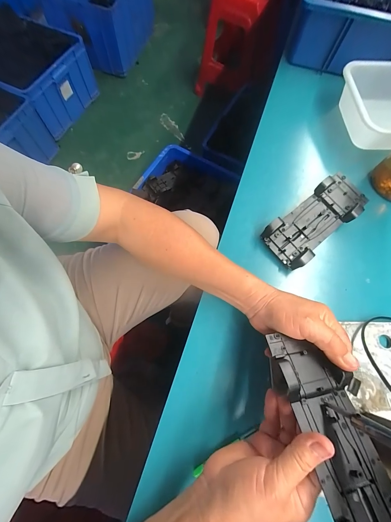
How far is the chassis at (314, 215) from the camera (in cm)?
37.4
